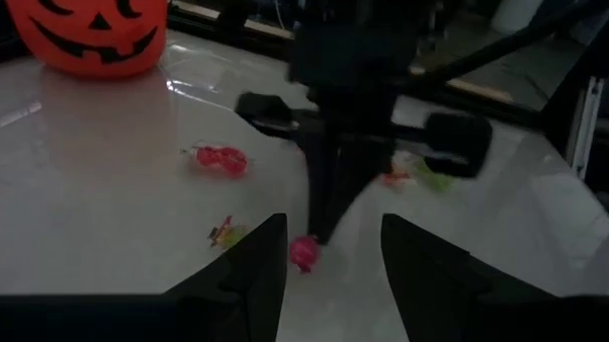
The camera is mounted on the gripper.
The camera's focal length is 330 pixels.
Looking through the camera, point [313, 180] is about 23.0 centimeters away.
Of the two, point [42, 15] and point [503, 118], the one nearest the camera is point [42, 15].
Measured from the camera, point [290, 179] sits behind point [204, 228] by 6.5 centimeters.
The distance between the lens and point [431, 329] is 7.3 centimeters.
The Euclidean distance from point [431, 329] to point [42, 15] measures 41.7 centimeters.
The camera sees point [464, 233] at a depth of 30.2 centimeters.
